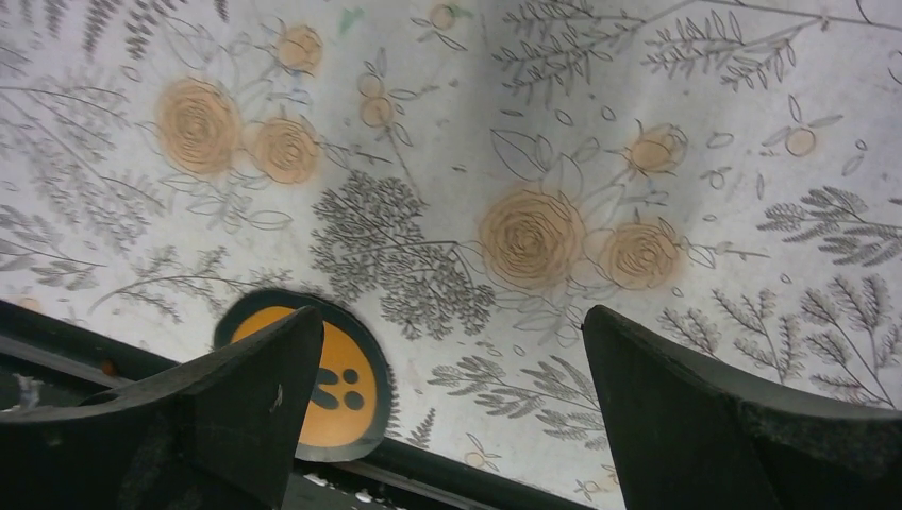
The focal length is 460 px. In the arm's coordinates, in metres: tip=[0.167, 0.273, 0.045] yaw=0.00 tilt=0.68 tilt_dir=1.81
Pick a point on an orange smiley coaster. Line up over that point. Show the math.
Orange smiley coaster: at (346, 420)
Going straight down, the gripper lands at: (472, 284)
Gap right in the picture ≈ -0.058 m
Gap up in the picture ≈ -0.068 m
Picture right, in the arm's axes = (cos(yaw), sin(yaw)) = (cos(0.00), sin(0.00)) = (1.000, 0.000)
Picture up, in the arm's axes = (-sin(yaw), cos(yaw)) = (0.000, 1.000)
Move = gap right × picture right + gap up × picture up = -0.058 × (1.000, 0.000) + (-0.068) × (0.000, 1.000) = (-0.058, -0.068) m
New position = tip + move = (0.167, 0.273) + (-0.058, -0.068) = (0.109, 0.205) m
Distance to move = √((-0.058)² + (-0.068)²) = 0.089 m
Lined up before the move (within 0.02 m)? 0.089 ≥ 0.02, so no
